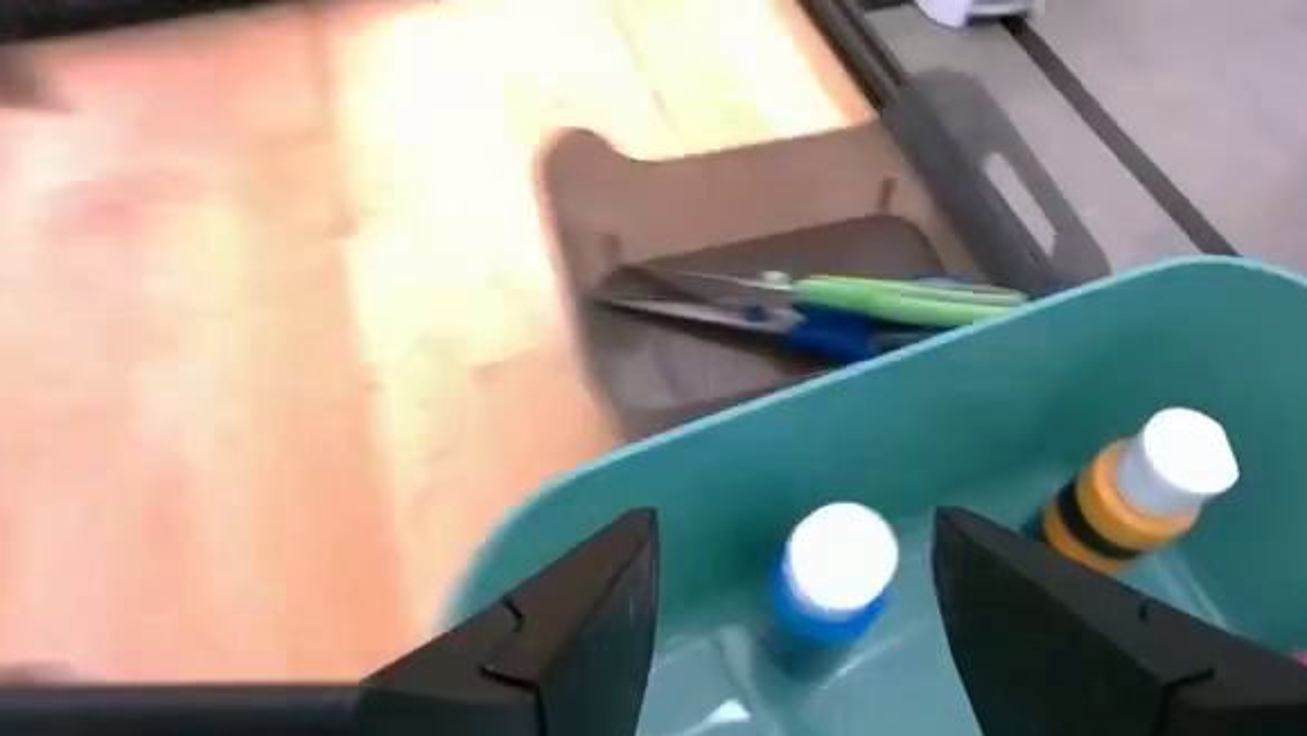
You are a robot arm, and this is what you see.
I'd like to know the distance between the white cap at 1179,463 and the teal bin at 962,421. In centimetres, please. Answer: 6.2 centimetres.
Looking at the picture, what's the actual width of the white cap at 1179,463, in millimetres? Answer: 32 millimetres.
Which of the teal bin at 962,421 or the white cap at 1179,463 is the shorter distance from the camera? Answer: The white cap.
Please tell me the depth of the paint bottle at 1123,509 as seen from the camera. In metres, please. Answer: 0.222 metres.
